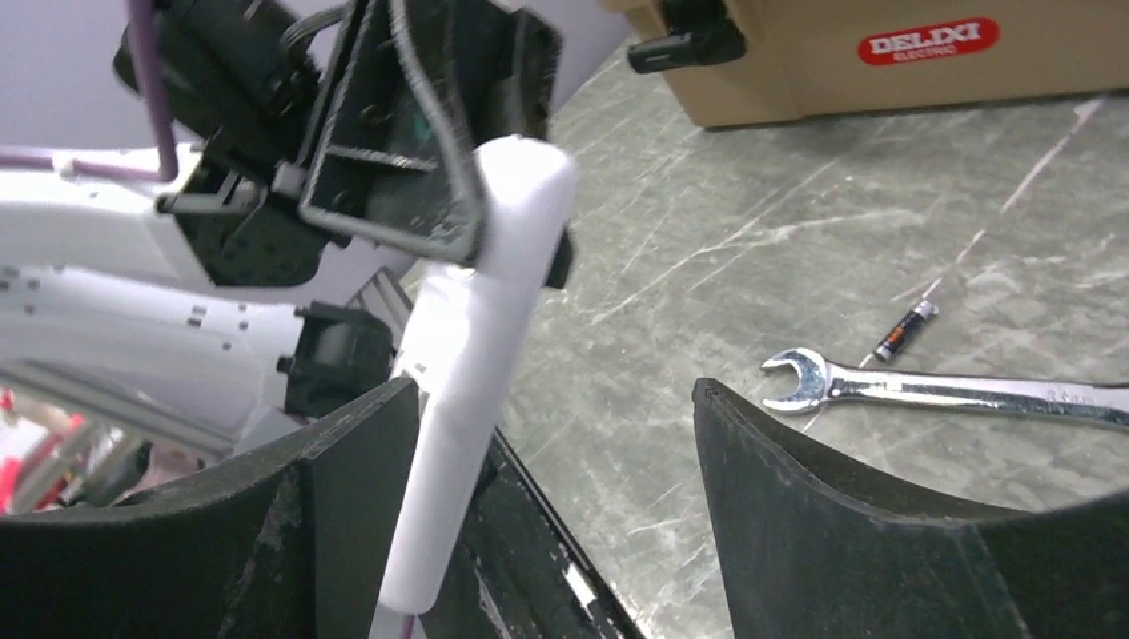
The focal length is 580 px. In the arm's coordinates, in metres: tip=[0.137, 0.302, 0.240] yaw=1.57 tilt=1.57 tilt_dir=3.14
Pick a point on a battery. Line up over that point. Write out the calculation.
Battery: pixel (899, 336)
Spot straight below the gripper: (812, 594)
Error right in the picture ~ 0.085 m
Error up in the picture ~ 0.126 m
Picture right, in the arm's axes = (cos(yaw), sin(yaw)) = (cos(1.57), sin(1.57)) = (0.001, 1.000)
Picture up, in the arm's axes = (-sin(yaw), cos(yaw)) = (-1.000, 0.001)
Move = error right * picture right + error up * picture up = 0.085 * (0.001, 1.000) + 0.126 * (-1.000, 0.001) = (-0.126, 0.085) m
Target = tip + move = (0.137, 0.302) + (-0.126, 0.085) = (0.011, 0.387) m
Distance to move = sqrt((-0.126)**2 + 0.085**2) = 0.152 m
Lined up to begin with (within 0.02 m)? 0.152 >= 0.02, so no
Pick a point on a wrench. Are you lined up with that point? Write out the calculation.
Wrench: pixel (1028, 398)
Spot straight below the gripper: (812, 594)
Error right in the picture ~ 0.127 m
Error up in the picture ~ 0.073 m
Picture right, in the arm's axes = (cos(yaw), sin(yaw)) = (cos(1.57), sin(1.57)) = (0.001, 1.000)
Picture up, in the arm's axes = (-sin(yaw), cos(yaw)) = (-1.000, 0.001)
Move = error right * picture right + error up * picture up = 0.127 * (0.001, 1.000) + 0.073 * (-1.000, 0.001) = (-0.073, 0.127) m
Target = tip + move = (0.137, 0.302) + (-0.073, 0.127) = (0.064, 0.429) m
Distance to move = sqrt((-0.073)**2 + 0.127**2) = 0.146 m
Lined up (within 0.02 m)? 0.146 >= 0.02, so no
